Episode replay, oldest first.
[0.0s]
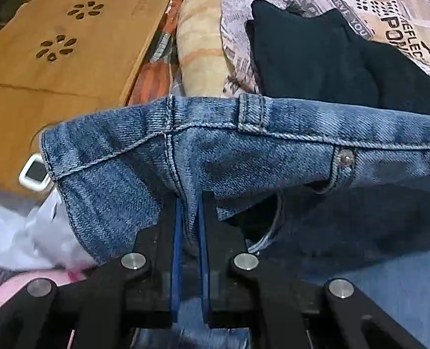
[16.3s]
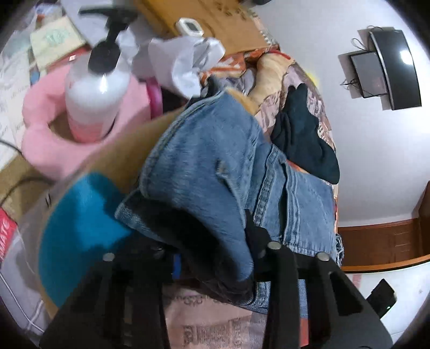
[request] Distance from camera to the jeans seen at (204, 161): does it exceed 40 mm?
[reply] Yes
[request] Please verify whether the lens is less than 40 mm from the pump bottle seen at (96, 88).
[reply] No
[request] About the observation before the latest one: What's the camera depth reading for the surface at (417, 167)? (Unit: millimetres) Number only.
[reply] 114
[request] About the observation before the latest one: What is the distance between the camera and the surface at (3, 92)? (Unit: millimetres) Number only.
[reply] 381
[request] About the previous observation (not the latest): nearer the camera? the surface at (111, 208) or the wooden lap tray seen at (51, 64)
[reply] surface at (111, 208)
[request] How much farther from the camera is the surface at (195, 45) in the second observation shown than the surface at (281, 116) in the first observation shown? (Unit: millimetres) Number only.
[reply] 71
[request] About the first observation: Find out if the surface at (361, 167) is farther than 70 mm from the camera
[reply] Yes
